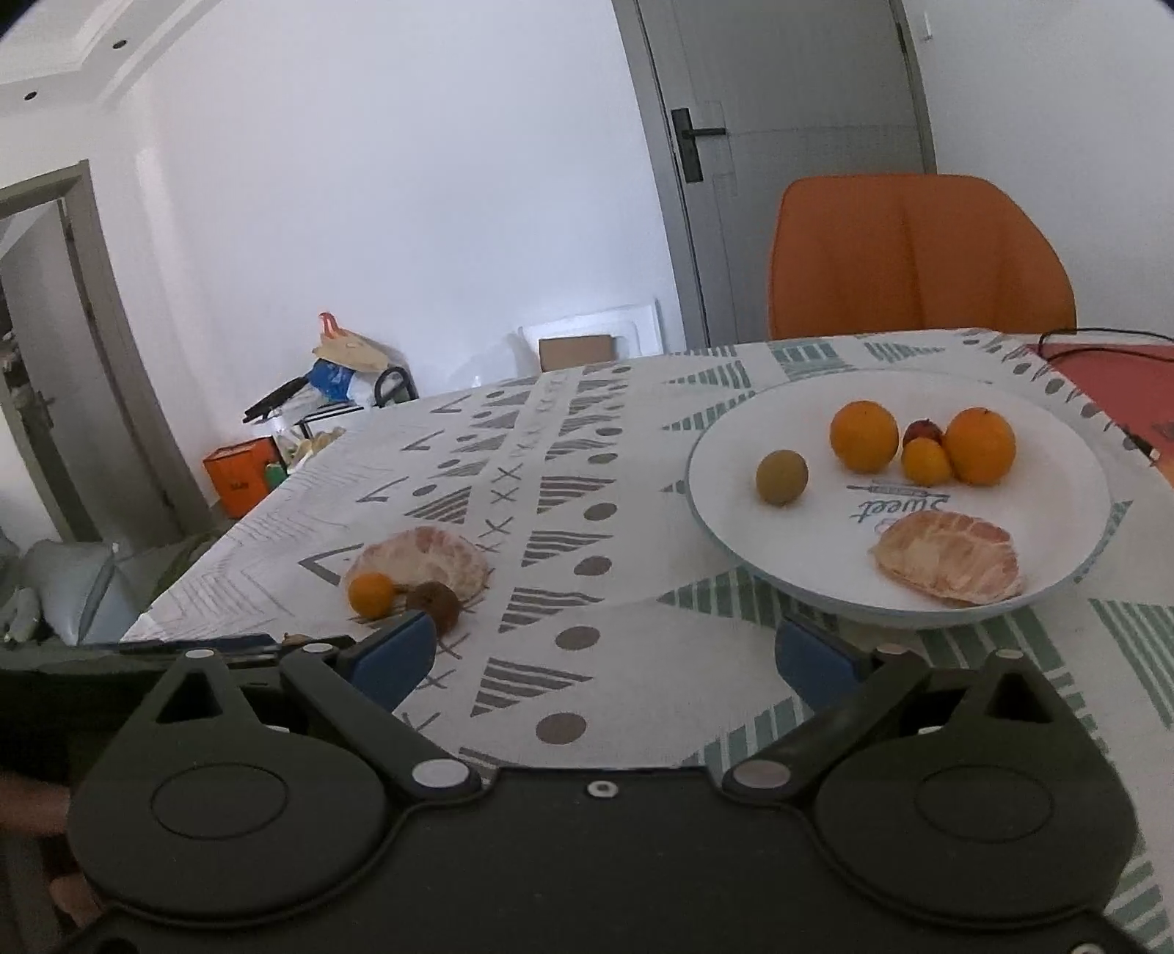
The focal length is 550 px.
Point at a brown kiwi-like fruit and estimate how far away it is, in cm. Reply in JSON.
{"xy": [442, 597], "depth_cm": 24.4}
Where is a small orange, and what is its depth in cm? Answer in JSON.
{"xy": [980, 439], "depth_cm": 22.5}
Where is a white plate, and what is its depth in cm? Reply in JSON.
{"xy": [1054, 501], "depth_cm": 18.9}
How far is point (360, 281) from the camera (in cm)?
176.9
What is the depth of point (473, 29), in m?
1.256
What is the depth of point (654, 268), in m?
1.610
